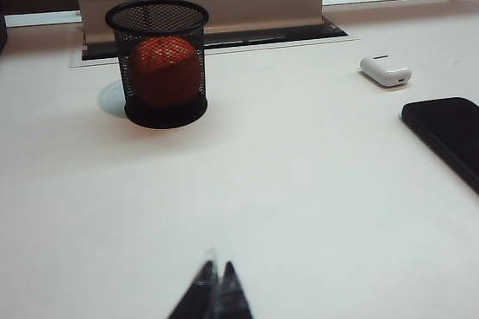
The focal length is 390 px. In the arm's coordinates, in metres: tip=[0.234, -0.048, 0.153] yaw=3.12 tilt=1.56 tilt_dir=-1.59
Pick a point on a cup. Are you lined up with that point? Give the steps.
Cup: at (159, 62)
Spot straight below the gripper: below the image
Offset right in the image ≈ -0.080 m
Offset up in the image ≈ 0.261 m
Image right, in the arm's axes = (cos(yaw), sin(yaw)) = (cos(3.12), sin(3.12)) = (-1.000, 0.022)
Image up, in the arm's axes = (-sin(yaw), cos(yaw)) = (-0.022, -1.000)
Move = offset right × image right + offset up × image up = -0.080 × (-1.000, 0.022) + 0.261 × (-0.022, -1.000) = (0.074, -0.263) m
Goal = tip + move = (0.234, -0.048) + (0.074, -0.263) = (0.308, -0.311) m
Distance to move = √(0.074² + (-0.263)²) = 0.273 m
Lined up (within 0.02 m)? 0.273 ≥ 0.02, so no
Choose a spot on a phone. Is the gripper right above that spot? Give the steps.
Phone: at (474, 154)
Spot straight below the gripper: below the image
Offset right in the image ≈ 0.191 m
Offset up in the image ≈ 0.218 m
Image right, in the arm's axes = (cos(yaw), sin(yaw)) = (cos(3.12), sin(3.12)) = (-1.000, 0.022)
Image up, in the arm's axes = (-sin(yaw), cos(yaw)) = (-0.022, -1.000)
Move = offset right × image right + offset up × image up = 0.191 × (-1.000, 0.022) + 0.218 × (-0.022, -1.000) = (-0.196, -0.214) m
Goal = tip + move = (0.234, -0.048) + (-0.196, -0.214) = (0.038, -0.262) m
Distance to move = √((-0.196)² + (-0.214)²) = 0.290 m
Lined up (within 0.02 m)? 0.290 ≥ 0.02, so no
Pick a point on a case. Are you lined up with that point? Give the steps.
Case: at (386, 70)
Spot straight below the gripper: below the image
Offset right in the image ≈ 0.153 m
Offset up in the image ≈ 0.359 m
Image right, in the arm's axes = (cos(yaw), sin(yaw)) = (cos(3.12), sin(3.12)) = (-1.000, 0.022)
Image up, in the arm's axes = (-sin(yaw), cos(yaw)) = (-0.022, -1.000)
Move = offset right × image right + offset up × image up = 0.153 × (-1.000, 0.022) + 0.359 × (-0.022, -1.000) = (-0.161, -0.356) m
Goal = tip + move = (0.234, -0.048) + (-0.161, -0.356) = (0.073, -0.404) m
Distance to move = √((-0.161)² + (-0.356)²) = 0.391 m
Lined up (within 0.02 m)? 0.391 ≥ 0.02, so no
